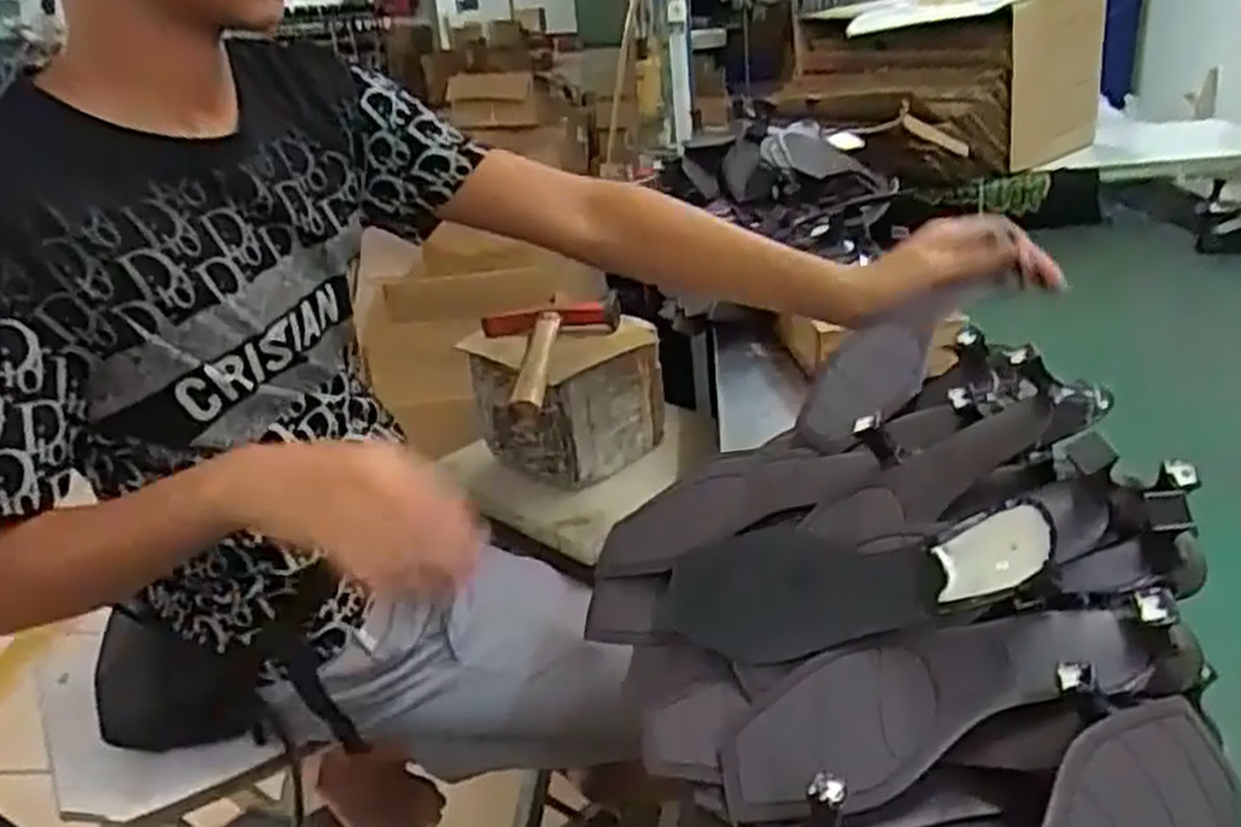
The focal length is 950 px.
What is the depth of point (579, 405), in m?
0.99
